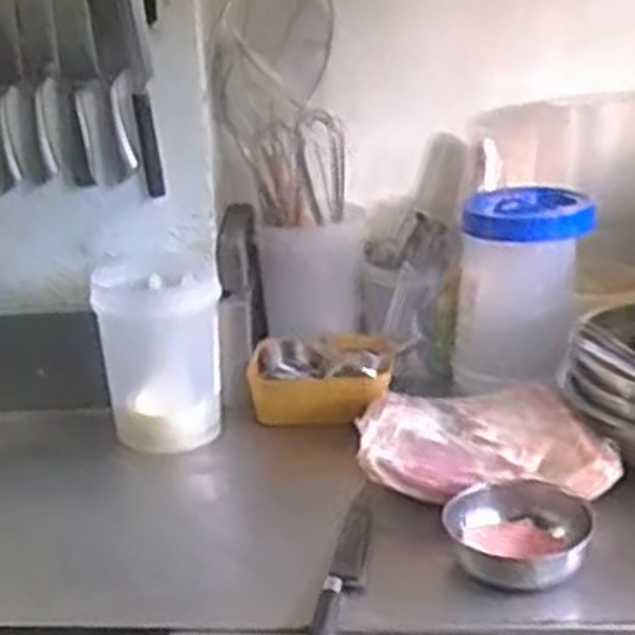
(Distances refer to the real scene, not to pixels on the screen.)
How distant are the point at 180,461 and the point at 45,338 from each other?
0.341 meters

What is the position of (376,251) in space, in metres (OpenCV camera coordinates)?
(0.091, -0.102, 1.735)

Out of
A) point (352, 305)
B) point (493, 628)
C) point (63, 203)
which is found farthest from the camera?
point (352, 305)

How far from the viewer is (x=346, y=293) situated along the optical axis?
1.650 m

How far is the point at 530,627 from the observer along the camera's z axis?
1027 mm

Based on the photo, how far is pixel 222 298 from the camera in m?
1.509

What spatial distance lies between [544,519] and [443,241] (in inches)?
21.20

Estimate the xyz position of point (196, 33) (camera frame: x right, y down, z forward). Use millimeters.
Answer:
(-168, -378, 1459)

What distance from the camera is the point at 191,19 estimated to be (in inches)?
56.58

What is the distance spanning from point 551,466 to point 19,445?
0.727 meters

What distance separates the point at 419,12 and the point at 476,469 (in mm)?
790

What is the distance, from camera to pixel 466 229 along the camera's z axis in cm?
157.1

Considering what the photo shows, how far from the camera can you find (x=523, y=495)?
1157 mm

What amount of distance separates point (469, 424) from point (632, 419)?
0.188 m

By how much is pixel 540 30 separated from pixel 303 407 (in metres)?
0.682

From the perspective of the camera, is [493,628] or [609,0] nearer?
[493,628]

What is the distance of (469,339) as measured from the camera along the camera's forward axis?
1.553 meters

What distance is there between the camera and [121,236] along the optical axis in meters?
1.509

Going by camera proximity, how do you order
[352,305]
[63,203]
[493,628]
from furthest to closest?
[352,305], [63,203], [493,628]

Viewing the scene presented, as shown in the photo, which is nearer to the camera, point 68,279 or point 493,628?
point 493,628

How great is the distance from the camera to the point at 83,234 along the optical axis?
4.927 feet

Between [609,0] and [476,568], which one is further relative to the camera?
[609,0]

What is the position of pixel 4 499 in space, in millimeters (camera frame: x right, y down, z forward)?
(-425, 244, 1351)
